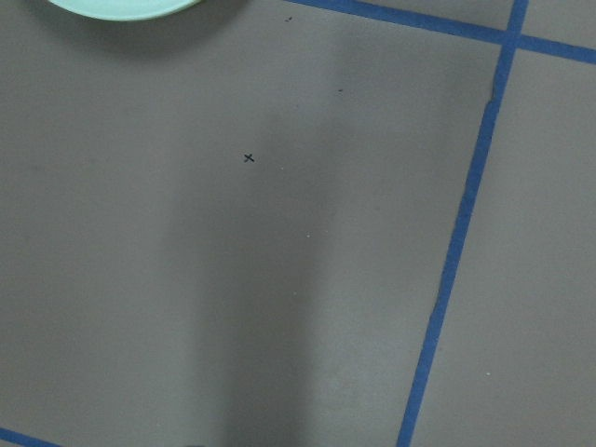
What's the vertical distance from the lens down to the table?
The camera is at 32.6 cm.
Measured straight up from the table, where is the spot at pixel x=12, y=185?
It's 0.0 cm up.
